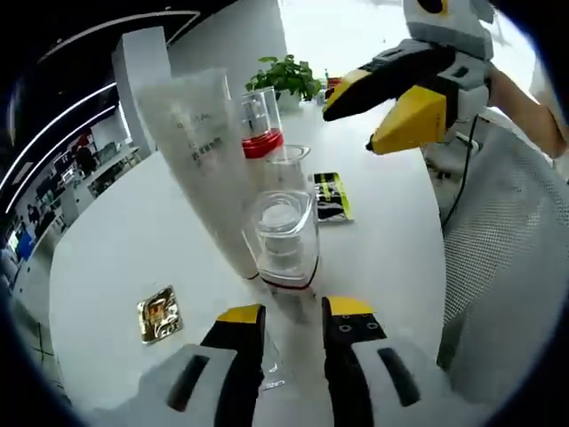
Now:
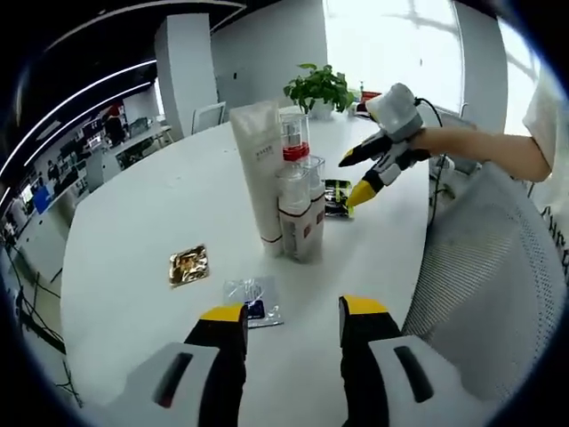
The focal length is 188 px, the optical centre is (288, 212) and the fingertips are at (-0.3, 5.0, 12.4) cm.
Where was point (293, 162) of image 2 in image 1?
[262, 159]
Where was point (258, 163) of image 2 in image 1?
[199, 167]
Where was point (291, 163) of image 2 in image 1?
[258, 161]
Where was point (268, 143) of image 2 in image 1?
[214, 134]
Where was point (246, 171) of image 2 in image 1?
[181, 180]
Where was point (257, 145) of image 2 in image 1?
[193, 137]
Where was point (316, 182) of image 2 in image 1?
[301, 184]
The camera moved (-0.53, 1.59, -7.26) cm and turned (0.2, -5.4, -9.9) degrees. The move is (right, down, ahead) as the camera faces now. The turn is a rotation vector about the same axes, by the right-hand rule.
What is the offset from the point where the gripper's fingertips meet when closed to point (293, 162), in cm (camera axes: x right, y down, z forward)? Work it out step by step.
In image 1: (262, 159)
Lens distortion: small
With the camera's turn undone = (262, 159) rotated by (-0.2, 5.4, 9.9) degrees = (289, 158)
Parallax in x = 289 - 293 = -4 px, too small to triangulate
Depth by eye: about 20.1 cm
Right of the camera: about 0.5 cm
Down from the camera: about -5.5 cm
From the fingertips = (right, down, depth) - fingertips = (0.5, -5.5, 20.1) - (-0.3, 5.0, 12.4) = (0.8, -10.5, 7.7) cm
Between the fingers? no
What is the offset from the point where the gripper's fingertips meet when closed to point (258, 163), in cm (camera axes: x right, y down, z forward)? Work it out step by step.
In image 1: (199, 167)
Lens distortion: too large to triangulate
Depth by eye: about 16.4 cm
Right of the camera: about -2.8 cm
Down from the camera: about -4.5 cm
From the fingertips = (right, down, depth) - fingertips = (-2.8, -4.5, 16.4) - (-0.3, 5.0, 12.4) = (-2.5, -9.5, 4.0) cm
Between the fingers? no
